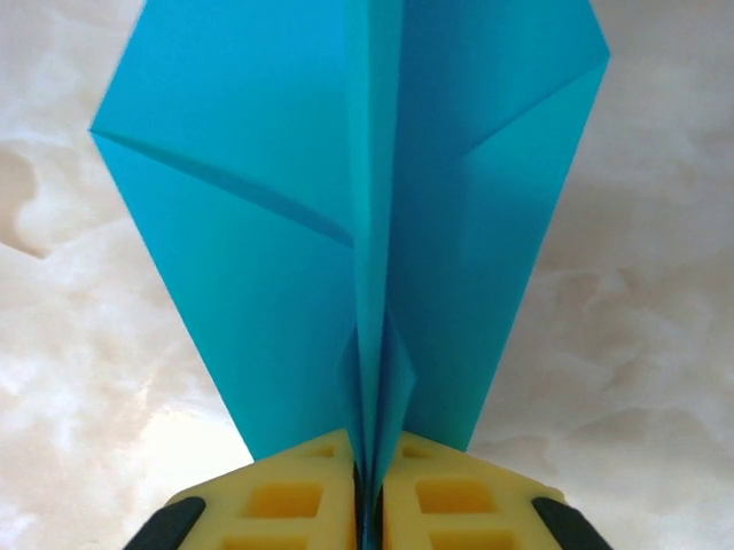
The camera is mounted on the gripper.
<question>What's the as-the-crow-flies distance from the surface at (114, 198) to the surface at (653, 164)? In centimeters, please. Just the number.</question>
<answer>12.7</answer>
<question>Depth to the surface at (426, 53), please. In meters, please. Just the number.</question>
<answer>0.072</answer>
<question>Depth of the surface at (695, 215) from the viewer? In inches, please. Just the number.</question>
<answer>3.9</answer>
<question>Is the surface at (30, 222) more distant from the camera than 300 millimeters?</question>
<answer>nope</answer>
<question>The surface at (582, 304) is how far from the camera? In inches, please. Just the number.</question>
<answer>4.1</answer>
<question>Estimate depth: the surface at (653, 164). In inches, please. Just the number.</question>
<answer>3.9</answer>
